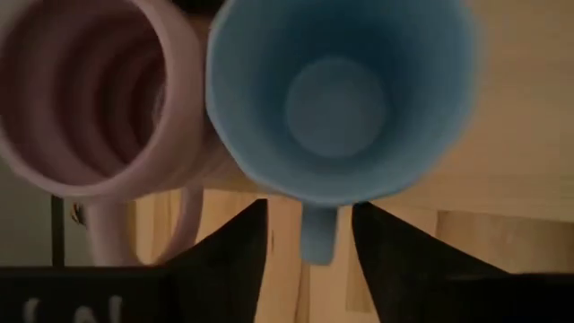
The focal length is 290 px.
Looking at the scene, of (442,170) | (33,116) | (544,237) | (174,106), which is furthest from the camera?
(544,237)

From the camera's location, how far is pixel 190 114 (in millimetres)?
96

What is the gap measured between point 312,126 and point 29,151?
0.374ft

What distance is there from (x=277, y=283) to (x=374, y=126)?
277mm

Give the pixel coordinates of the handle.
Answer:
(316, 235)

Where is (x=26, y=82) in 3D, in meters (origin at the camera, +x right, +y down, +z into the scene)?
(-0.100, -0.031, 0.110)

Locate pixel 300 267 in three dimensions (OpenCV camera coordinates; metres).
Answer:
(0.013, 0.123, 0.347)

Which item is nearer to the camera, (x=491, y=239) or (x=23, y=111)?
(x=23, y=111)

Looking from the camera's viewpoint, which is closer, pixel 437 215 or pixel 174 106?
pixel 174 106

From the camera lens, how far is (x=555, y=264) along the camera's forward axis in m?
0.305

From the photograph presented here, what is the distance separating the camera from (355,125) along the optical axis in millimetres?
139

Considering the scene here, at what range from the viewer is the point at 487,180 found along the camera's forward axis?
17.5 centimetres

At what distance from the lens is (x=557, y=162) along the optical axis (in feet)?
0.552

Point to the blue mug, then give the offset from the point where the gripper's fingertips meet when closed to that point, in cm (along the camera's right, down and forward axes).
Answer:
[341, 99], offset (1.5, -5.1, 3.2)

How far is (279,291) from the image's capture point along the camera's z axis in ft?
1.161

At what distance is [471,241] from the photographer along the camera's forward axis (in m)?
0.316

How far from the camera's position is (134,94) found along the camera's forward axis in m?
0.149

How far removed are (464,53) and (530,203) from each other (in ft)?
0.444

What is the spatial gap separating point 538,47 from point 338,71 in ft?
0.410
